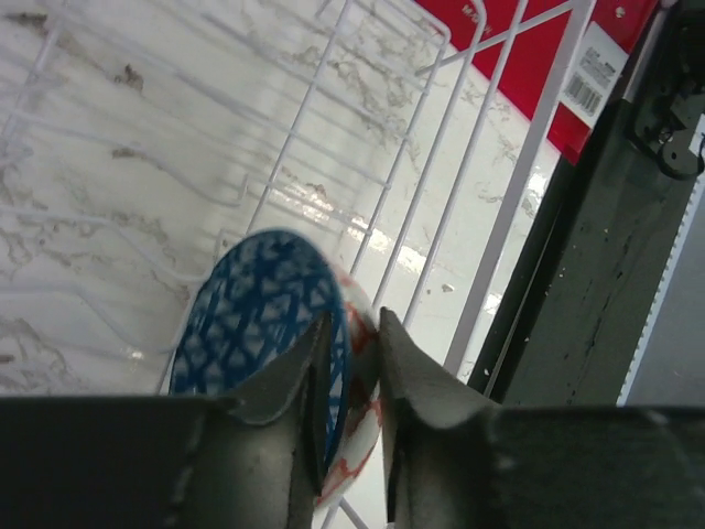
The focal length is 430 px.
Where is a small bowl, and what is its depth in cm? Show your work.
Position in the image: (364, 418)
Endpoints: (346, 489), (361, 289)
Apparent span = sqrt((361 - 346)^2 + (489 - 289)^2) = 201 px
Real span: about 6.5 cm
Depth = focal length * real span / apparent span = 430 * 6.5 / 201 = 13.9 cm
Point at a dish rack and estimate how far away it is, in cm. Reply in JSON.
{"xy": [148, 154], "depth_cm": 21.7}
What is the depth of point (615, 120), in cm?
34.4
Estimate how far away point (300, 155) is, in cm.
25.0
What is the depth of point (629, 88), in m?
0.347
